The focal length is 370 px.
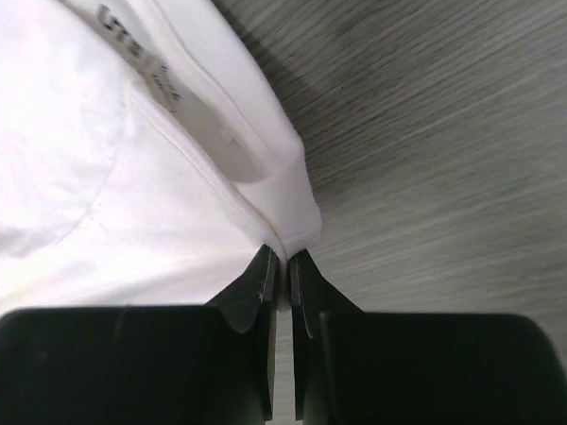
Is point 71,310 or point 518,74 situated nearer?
point 71,310

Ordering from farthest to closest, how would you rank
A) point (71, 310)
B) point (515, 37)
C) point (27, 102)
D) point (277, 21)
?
point (27, 102) → point (277, 21) → point (515, 37) → point (71, 310)

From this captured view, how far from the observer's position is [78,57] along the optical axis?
15.5 centimetres

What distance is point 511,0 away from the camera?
100mm

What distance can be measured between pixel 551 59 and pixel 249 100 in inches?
3.86

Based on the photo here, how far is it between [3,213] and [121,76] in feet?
0.491

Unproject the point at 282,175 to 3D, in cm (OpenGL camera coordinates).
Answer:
(0.0, 1.5, -14.5)

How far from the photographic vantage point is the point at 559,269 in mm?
142

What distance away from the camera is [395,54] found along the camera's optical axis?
11.9cm

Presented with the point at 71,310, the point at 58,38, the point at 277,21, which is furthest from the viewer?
the point at 58,38

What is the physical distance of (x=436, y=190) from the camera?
0.462 feet

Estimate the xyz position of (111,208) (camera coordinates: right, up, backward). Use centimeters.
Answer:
(-9.1, 0.2, -19.6)

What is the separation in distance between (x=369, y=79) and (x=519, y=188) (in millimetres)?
66

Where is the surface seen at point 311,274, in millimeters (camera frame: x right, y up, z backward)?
(8, -18, -105)

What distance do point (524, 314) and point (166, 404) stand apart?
0.176 m

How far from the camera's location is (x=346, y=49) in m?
0.123

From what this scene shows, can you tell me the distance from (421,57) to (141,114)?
0.375ft

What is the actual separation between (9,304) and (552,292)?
346 millimetres

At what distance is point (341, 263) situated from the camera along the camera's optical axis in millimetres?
179

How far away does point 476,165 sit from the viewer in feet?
0.427

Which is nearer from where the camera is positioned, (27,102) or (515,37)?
(515,37)

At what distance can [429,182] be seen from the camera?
14.0 cm

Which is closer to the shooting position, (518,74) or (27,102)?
(518,74)
